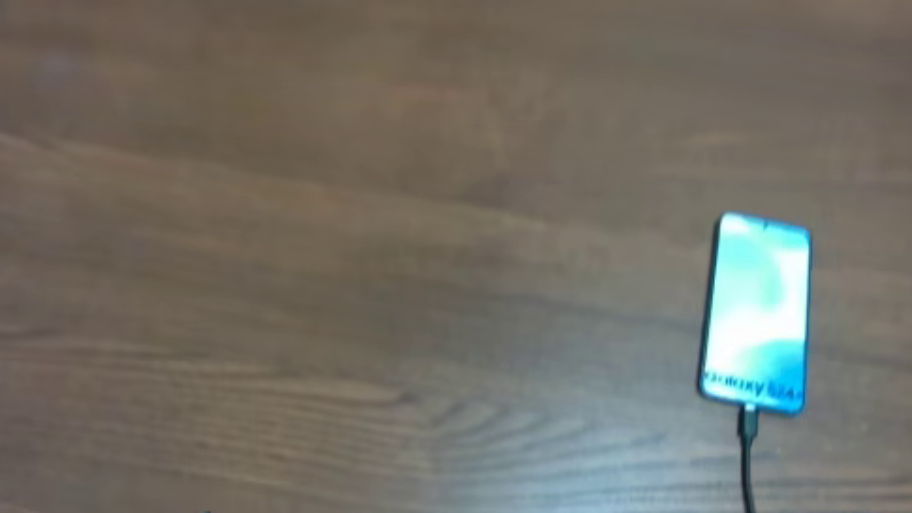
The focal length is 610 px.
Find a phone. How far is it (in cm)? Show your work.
Pixel: (758, 294)
Endpoints: (707, 308), (806, 318)
Size in the image = sqrt((806 - 707)**2 + (318 - 308)**2) = 100 px
Actual size ~ 7.6 cm
Distance from the camera = focal length * actual size / size in the image = 610 * 7.6 / 100 = 46.4 cm
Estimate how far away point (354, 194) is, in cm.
49.4
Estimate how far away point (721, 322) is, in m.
0.456
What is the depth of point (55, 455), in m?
0.404
